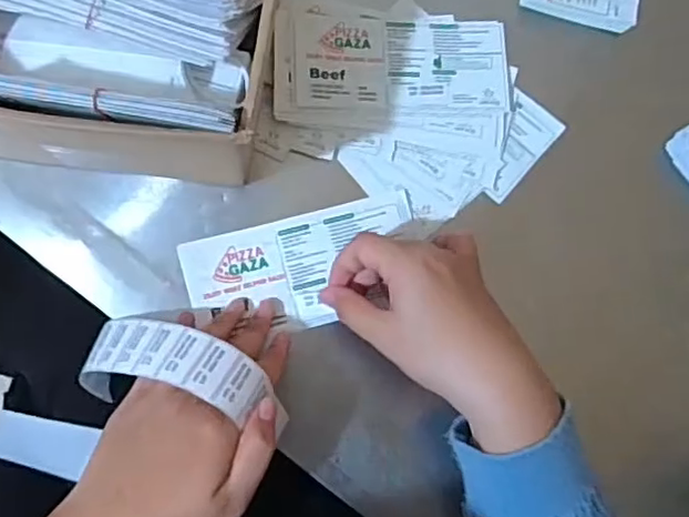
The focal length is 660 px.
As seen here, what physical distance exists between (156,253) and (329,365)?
13.2 cm

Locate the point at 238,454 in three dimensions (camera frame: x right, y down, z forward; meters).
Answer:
(-0.055, 0.102, 0.342)

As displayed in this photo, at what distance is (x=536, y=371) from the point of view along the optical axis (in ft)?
1.131

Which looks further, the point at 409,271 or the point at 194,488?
the point at 409,271

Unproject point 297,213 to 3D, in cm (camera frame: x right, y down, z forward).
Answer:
(-3.1, -3.0, 43.7)

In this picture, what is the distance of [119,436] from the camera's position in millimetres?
350

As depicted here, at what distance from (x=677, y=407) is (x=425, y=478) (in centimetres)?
20.3

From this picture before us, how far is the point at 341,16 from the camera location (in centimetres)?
45.6

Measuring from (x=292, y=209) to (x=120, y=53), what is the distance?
14.1cm

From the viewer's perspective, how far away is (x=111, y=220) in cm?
41.7

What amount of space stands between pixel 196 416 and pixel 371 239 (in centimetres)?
13.8

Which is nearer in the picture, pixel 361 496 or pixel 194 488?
pixel 194 488

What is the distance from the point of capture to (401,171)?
0.446m

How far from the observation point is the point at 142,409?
357 millimetres

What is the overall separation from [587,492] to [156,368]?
0.237 meters

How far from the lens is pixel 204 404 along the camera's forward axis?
1.144ft

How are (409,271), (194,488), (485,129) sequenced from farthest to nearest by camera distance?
(485,129) → (409,271) → (194,488)

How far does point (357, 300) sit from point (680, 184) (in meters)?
0.259

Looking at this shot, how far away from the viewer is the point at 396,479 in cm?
41.5

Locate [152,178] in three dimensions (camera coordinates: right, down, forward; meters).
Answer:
(-0.122, -0.051, 0.417)

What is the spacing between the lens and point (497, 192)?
1.475 feet

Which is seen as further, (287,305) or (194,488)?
(287,305)

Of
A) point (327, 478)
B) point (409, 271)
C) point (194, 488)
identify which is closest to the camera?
point (194, 488)
